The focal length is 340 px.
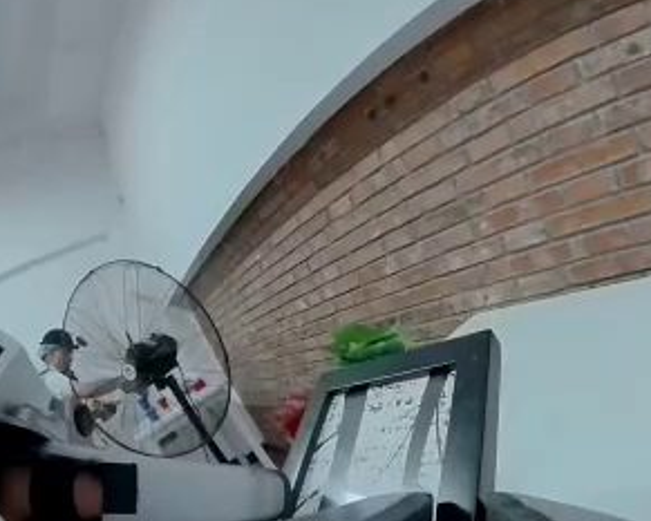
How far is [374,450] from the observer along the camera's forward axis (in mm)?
127

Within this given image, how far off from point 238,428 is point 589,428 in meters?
2.42

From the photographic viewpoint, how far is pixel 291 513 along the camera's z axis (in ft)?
0.43

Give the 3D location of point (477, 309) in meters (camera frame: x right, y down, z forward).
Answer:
(0.401, 0.125, 0.843)

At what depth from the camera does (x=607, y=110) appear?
502 millimetres

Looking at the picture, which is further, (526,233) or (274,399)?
(274,399)

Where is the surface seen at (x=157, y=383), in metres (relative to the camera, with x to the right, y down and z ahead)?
(-0.709, 0.461, 1.379)

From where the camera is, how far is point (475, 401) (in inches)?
4.32

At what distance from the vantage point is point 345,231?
1.18 meters

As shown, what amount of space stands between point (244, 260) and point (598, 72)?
1.61m

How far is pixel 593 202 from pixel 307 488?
730 millimetres

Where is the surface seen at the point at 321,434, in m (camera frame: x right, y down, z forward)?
(-0.006, 0.081, 0.152)

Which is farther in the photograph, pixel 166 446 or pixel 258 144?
pixel 166 446

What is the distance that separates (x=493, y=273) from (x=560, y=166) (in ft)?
1.02

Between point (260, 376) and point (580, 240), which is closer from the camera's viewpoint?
point (580, 240)

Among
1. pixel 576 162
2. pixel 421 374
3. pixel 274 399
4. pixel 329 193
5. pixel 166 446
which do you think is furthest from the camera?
pixel 274 399

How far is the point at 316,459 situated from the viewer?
0.14m

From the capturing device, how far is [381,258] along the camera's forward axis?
3.537ft

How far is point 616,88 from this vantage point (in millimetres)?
480

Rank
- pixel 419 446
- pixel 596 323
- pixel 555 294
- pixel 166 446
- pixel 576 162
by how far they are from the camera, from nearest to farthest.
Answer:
pixel 419 446, pixel 596 323, pixel 576 162, pixel 555 294, pixel 166 446

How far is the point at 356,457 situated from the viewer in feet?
0.43

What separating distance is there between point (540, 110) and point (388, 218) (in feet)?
1.70

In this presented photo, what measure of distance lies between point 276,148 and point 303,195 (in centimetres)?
22.4
